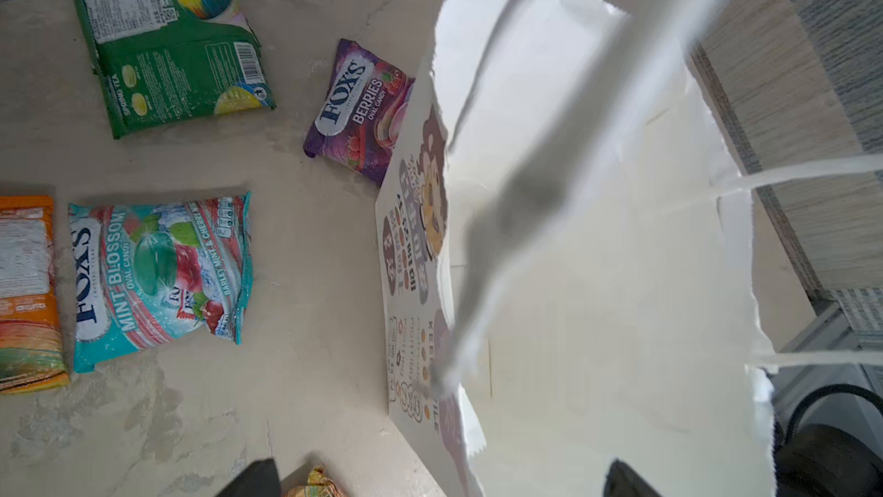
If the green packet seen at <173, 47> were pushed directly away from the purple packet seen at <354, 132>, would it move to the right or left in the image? Left
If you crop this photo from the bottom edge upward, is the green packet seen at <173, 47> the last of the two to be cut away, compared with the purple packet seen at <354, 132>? Yes
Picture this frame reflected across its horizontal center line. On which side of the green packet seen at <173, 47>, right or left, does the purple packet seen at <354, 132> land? Right
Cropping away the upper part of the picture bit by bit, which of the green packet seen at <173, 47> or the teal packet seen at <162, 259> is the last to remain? The teal packet
